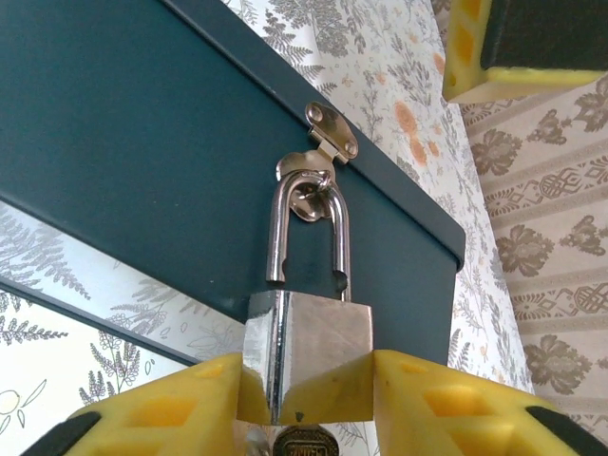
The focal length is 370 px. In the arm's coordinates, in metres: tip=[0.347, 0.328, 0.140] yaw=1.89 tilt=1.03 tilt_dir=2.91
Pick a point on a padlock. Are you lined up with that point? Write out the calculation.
Padlock: at (307, 347)
Going straight down, the gripper lands at: (311, 369)
Error right in the image ≈ -0.008 m
Error up in the image ≈ 0.004 m
Image right, in the arm's axes = (cos(yaw), sin(yaw)) = (cos(1.89), sin(1.89)) = (-0.314, 0.949)
Image up, in the arm's axes = (-sin(yaw), cos(yaw)) = (-0.949, -0.314)
Move = error right × image right + error up × image up = -0.008 × (-0.314, 0.949) + 0.004 × (-0.949, -0.314) = (-0.001, -0.009) m
New position = tip + move = (0.347, 0.328) + (-0.001, -0.009) = (0.346, 0.319) m
Distance to move = √((-0.001)² + (-0.009)²) = 0.009 m
Lined up (within 0.02 m)? 0.009 < 0.02, so yes
